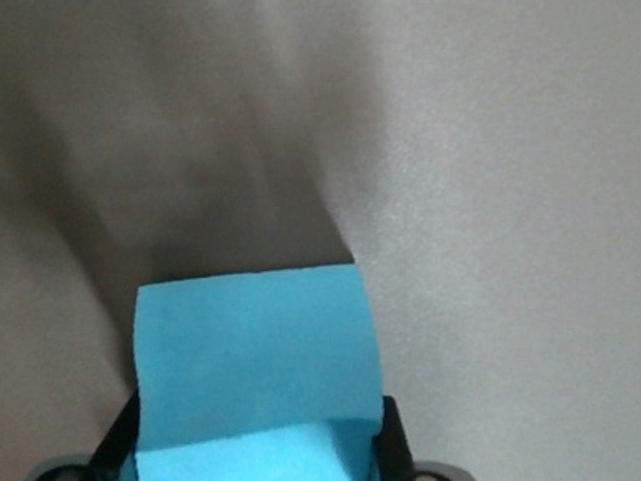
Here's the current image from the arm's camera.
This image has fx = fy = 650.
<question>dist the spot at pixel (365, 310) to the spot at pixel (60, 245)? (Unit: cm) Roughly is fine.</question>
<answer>~8 cm</answer>
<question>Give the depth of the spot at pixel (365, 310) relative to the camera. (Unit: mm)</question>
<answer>~161 mm</answer>
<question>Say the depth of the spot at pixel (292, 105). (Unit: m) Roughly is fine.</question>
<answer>~0.16 m</answer>
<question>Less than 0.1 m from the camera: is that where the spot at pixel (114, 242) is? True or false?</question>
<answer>False</answer>
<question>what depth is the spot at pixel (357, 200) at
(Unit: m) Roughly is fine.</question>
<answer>~0.18 m</answer>
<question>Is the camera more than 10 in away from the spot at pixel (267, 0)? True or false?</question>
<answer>False</answer>
